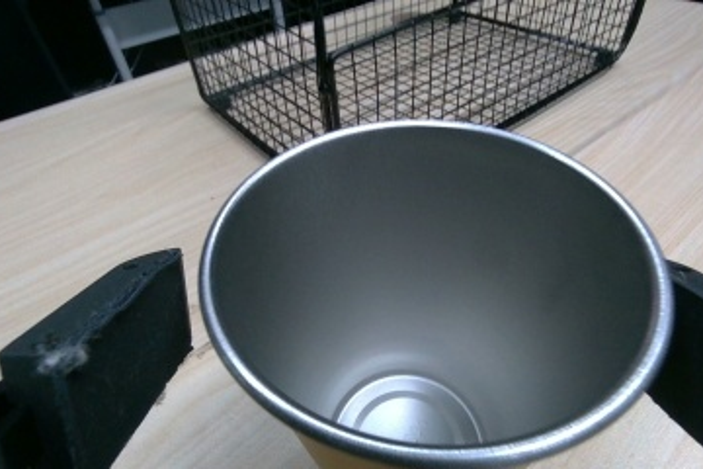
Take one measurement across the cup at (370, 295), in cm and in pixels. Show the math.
Actual size: about 7.8 cm
Edge pixels: (202, 295), (672, 295)
Size in the image = 672 - 202 = 470 px
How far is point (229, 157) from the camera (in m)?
0.31
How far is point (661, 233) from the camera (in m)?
0.23
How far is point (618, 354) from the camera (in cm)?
7.6
